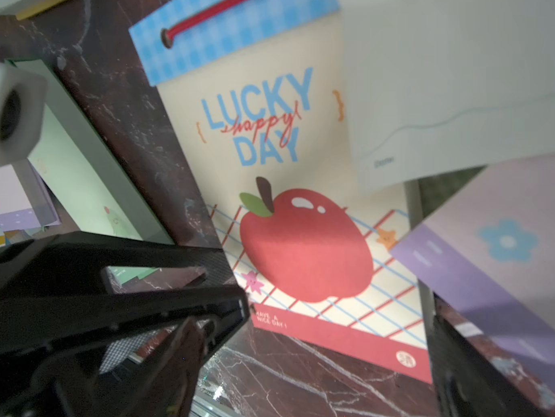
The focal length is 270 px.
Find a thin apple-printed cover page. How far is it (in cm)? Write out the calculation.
Pixel: (308, 236)
Endpoints: (247, 47), (365, 359)
Size in the image = sqrt((365 - 247)**2 + (359 - 47)**2) = 334 px
Real size ~ 12.4 cm
Distance = focal length * real size / size in the image = 270 * 12.4 / 334 = 10.0 cm
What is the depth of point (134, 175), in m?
0.180
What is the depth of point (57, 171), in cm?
20.0
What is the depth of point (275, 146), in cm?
9.5
